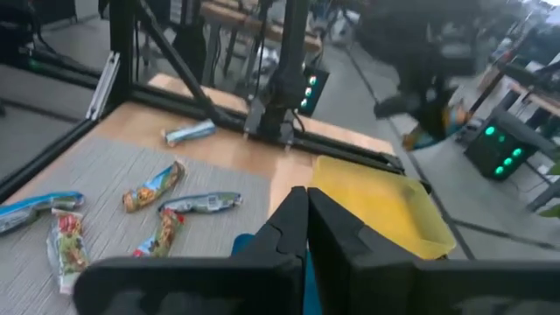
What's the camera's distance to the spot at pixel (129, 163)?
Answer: 517 mm
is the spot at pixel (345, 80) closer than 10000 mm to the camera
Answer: yes
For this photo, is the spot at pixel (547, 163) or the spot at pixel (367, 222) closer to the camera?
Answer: the spot at pixel (367, 222)
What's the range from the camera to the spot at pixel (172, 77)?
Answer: 814 mm
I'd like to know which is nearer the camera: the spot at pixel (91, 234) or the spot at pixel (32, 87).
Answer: the spot at pixel (91, 234)
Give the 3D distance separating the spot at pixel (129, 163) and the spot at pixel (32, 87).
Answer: 1873 mm
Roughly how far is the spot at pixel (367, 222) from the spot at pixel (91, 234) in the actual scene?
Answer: 482 mm
